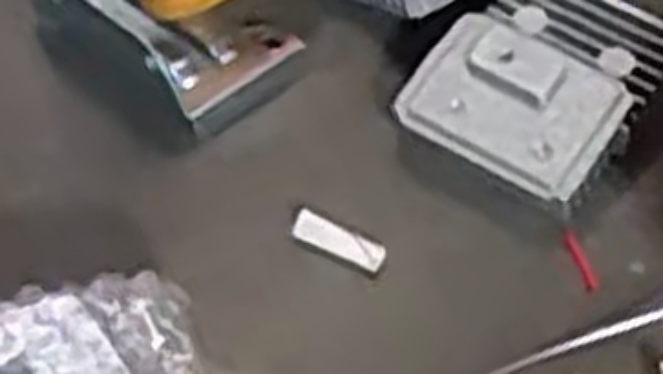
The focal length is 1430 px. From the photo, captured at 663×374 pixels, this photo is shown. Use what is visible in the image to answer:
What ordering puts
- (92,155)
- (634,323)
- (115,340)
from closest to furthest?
1. (115,340)
2. (634,323)
3. (92,155)

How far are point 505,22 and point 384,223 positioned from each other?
57mm

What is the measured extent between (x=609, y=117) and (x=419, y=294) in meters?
0.06

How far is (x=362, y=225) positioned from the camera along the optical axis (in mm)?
312

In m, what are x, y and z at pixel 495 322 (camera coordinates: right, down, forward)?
(0.034, 0.028, 0.295)

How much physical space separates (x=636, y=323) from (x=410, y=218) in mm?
56

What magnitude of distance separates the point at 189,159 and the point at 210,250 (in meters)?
0.03

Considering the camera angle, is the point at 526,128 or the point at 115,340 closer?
the point at 115,340

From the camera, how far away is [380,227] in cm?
31.1

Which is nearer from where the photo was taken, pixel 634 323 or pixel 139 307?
pixel 139 307

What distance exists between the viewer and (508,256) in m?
0.31

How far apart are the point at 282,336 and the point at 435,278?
0.04 metres

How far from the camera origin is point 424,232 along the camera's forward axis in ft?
1.02

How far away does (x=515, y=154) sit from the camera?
30.8 centimetres

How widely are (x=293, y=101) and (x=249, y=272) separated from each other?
0.05 metres

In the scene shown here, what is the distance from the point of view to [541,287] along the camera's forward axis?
30.1 cm

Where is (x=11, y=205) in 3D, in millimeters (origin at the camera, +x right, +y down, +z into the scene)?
(-69, 4, 316)

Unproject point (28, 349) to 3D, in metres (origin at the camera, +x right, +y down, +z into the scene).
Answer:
(-0.051, 0.027, 0.247)

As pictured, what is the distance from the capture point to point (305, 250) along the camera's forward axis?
30.6 cm

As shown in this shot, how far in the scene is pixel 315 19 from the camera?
358mm

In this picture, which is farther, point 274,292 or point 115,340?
point 274,292

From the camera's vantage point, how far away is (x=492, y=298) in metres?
0.30

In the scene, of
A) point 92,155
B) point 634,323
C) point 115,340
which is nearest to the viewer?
point 115,340
